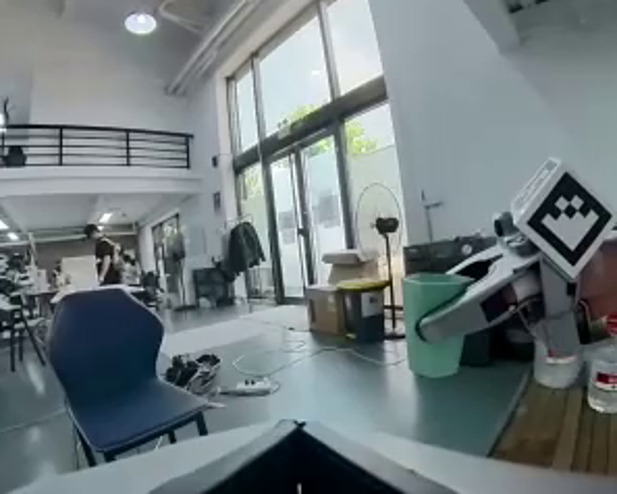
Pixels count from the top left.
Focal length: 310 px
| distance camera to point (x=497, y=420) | 131 centimetres |
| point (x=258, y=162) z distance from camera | 526 centimetres |
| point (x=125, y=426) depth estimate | 76 centimetres |
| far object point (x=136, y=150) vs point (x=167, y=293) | point (x=167, y=293) |
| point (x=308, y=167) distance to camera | 451 centimetres |
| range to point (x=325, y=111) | 408 centimetres |
